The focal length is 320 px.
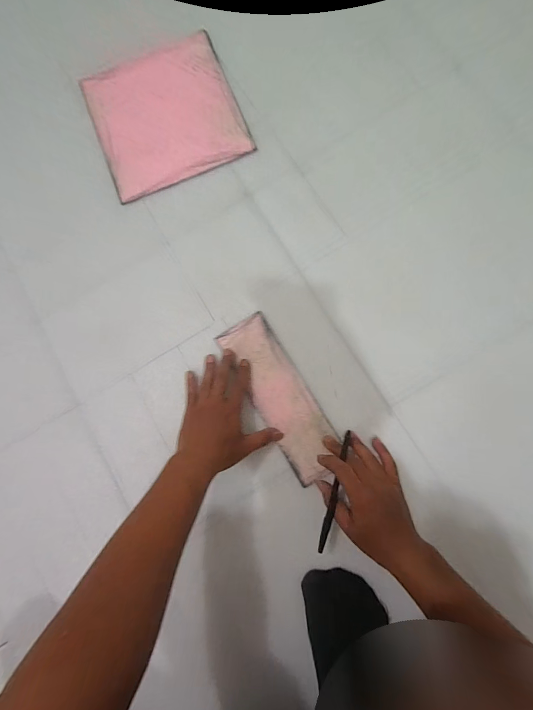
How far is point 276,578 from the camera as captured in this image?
43.1 centimetres

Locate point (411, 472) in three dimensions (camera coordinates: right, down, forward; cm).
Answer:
(19.9, 16.2, 43.8)

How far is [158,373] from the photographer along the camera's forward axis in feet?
1.595

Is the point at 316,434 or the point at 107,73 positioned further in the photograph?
the point at 107,73

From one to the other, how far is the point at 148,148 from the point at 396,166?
396 millimetres

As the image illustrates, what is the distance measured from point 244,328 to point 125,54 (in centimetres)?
55.3

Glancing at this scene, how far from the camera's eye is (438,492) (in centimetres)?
42.8

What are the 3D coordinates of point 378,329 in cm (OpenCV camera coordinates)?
(16.3, -3.8, 46.3)

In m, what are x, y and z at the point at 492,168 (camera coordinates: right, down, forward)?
(0.327, -0.270, 0.460)

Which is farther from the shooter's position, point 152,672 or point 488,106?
point 488,106

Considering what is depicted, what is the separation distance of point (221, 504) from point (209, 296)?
0.305m

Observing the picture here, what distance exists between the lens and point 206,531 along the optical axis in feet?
1.462

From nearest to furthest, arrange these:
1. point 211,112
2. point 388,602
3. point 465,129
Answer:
point 388,602, point 465,129, point 211,112

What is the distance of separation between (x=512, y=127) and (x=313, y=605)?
72.7 cm

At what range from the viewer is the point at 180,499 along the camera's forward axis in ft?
1.042

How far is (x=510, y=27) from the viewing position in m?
0.507

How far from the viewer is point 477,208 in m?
0.454

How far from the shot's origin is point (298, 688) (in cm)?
39.3

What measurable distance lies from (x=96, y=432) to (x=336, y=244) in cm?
46.3

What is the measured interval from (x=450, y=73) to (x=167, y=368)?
0.641 m

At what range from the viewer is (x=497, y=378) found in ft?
1.453

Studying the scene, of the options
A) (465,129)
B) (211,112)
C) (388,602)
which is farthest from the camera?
(211,112)

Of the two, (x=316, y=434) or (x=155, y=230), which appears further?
(x=155, y=230)
